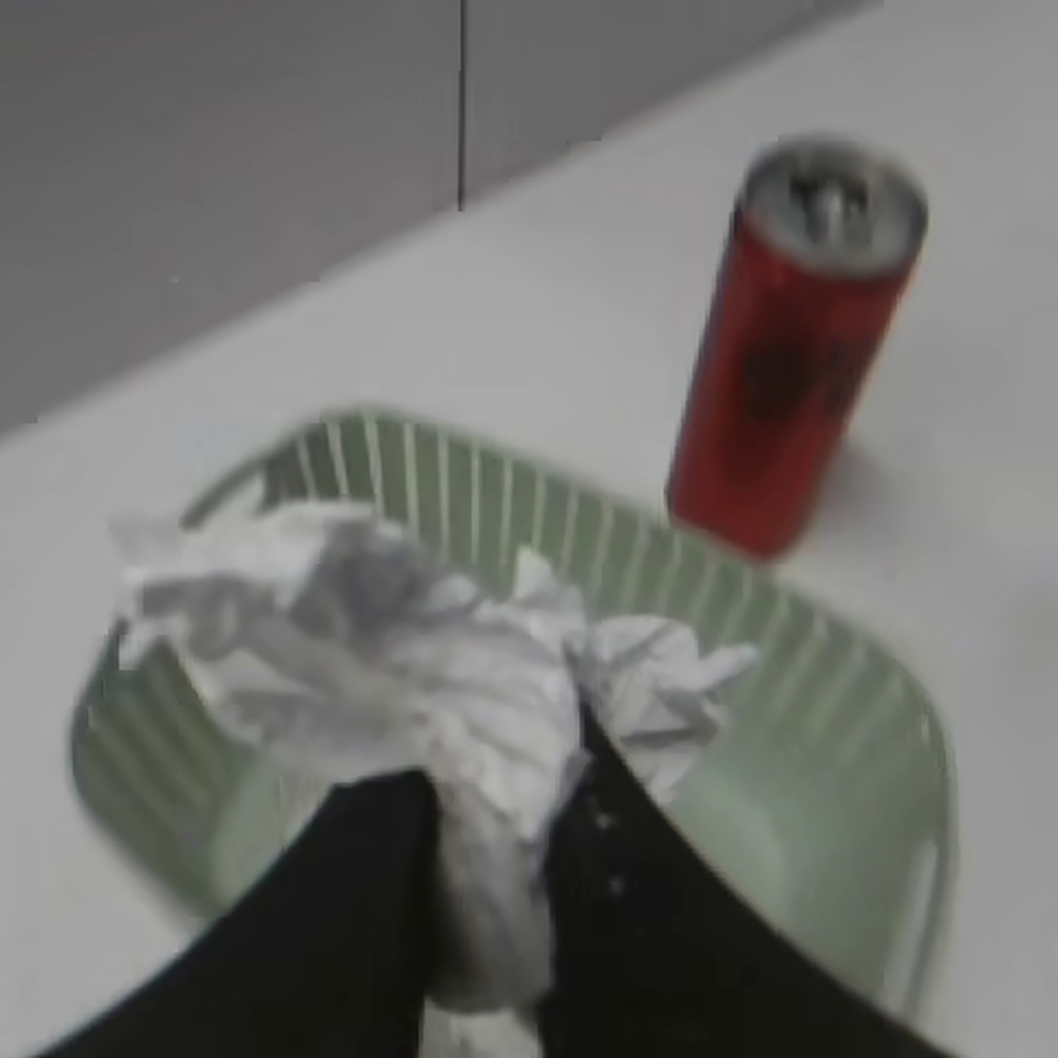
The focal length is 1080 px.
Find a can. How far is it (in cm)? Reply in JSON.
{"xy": [829, 214], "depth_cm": 31.4}
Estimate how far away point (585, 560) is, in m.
0.348
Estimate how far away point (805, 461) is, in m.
0.367
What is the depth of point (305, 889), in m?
0.081
